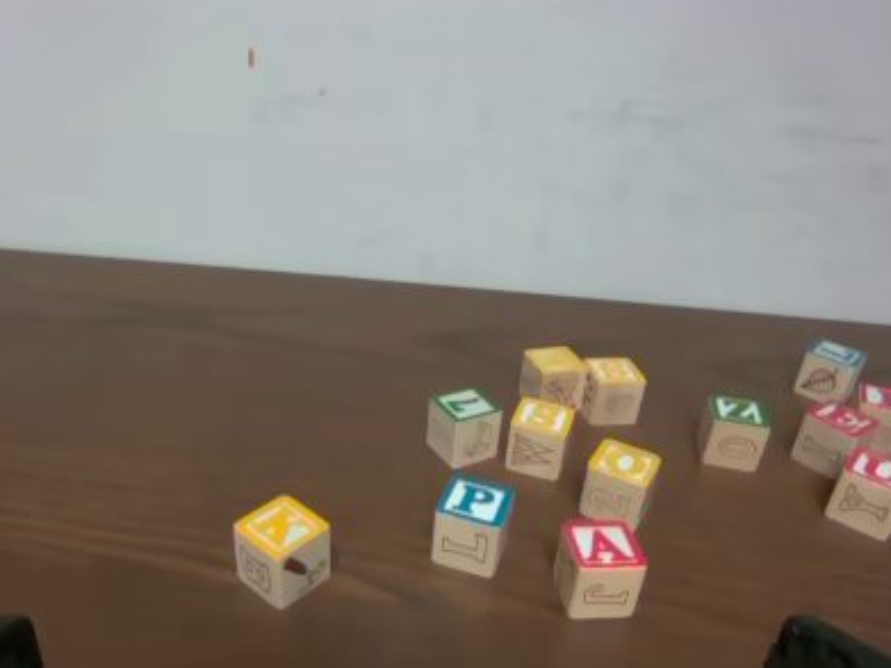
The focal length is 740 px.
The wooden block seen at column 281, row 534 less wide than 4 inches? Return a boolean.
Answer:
True
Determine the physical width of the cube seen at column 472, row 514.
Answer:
1.2 inches.
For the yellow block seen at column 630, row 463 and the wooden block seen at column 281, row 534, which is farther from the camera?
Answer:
The yellow block.
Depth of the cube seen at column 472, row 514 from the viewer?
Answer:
12.8 inches.
